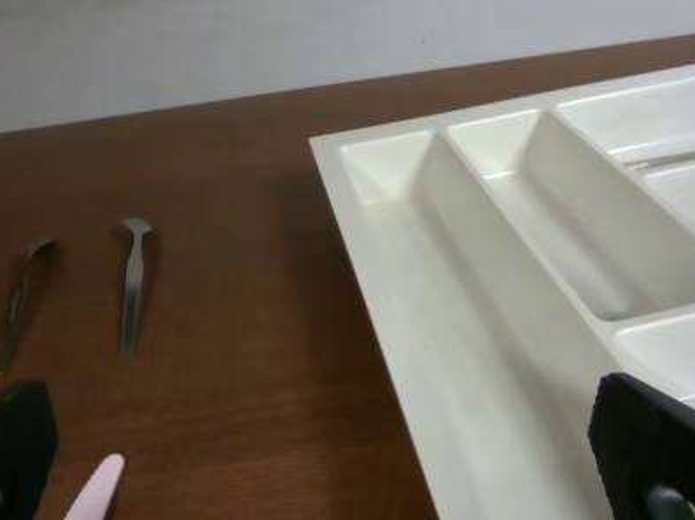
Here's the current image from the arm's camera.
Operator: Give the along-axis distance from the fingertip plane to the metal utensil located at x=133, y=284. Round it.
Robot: 0.24 metres
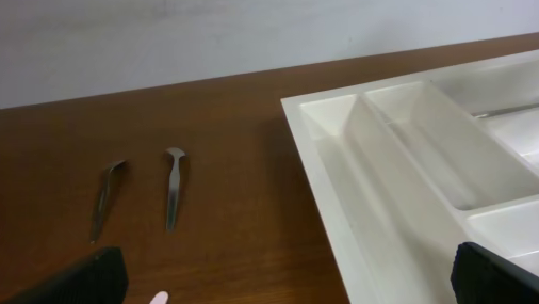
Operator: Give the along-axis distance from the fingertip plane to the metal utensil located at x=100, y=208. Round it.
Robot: 0.22 metres
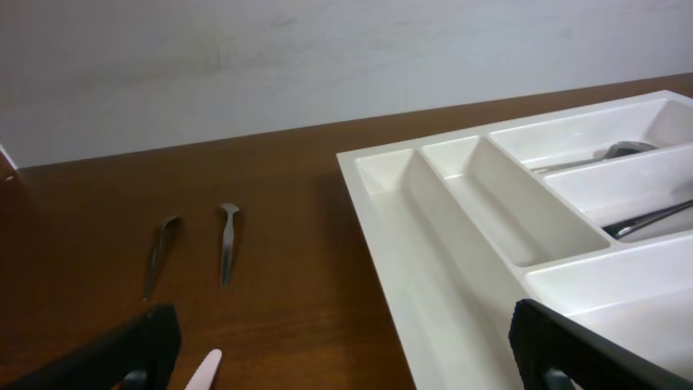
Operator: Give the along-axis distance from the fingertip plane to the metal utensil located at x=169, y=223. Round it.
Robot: 0.29 metres
